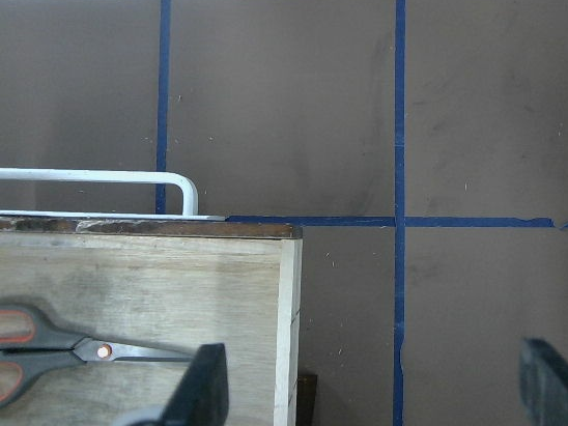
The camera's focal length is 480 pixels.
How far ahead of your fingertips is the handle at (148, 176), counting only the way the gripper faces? 18.4 centimeters
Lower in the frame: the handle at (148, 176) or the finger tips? the finger tips
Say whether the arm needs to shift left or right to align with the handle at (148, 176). left
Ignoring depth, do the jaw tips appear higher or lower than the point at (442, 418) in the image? higher
